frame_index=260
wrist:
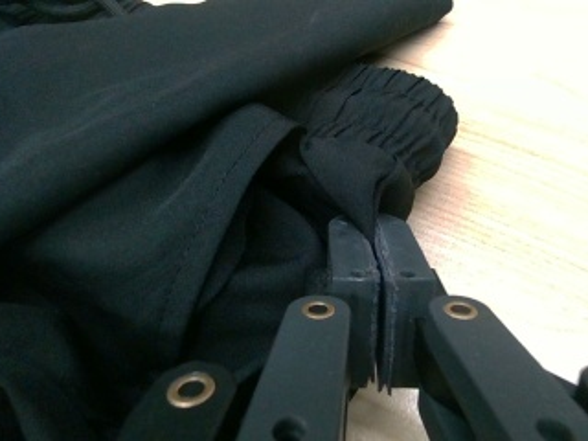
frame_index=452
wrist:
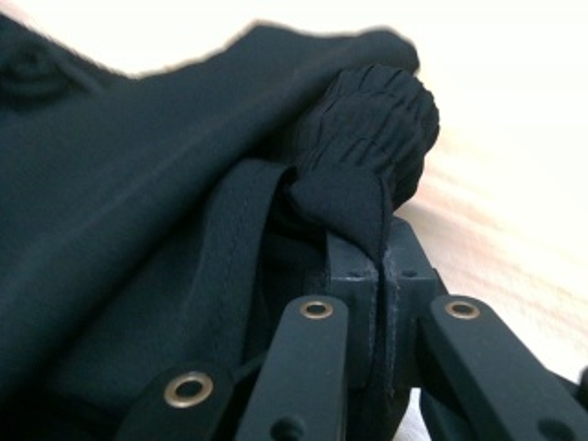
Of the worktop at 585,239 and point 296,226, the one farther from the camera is the worktop at 585,239.
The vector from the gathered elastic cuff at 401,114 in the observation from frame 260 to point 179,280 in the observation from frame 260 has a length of 75 mm.
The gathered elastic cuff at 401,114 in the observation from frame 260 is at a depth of 113 mm.
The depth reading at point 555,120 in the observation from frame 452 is 164 mm.
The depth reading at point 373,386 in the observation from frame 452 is 82 mm.
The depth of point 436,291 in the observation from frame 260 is 76 mm.
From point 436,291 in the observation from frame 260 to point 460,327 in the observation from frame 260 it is 14 mm.
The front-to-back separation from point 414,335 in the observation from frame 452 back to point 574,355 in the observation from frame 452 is 43 mm.
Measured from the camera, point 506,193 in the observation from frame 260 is 134 mm away.
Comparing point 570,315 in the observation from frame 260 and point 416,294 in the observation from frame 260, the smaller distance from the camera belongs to point 416,294 in the observation from frame 260.
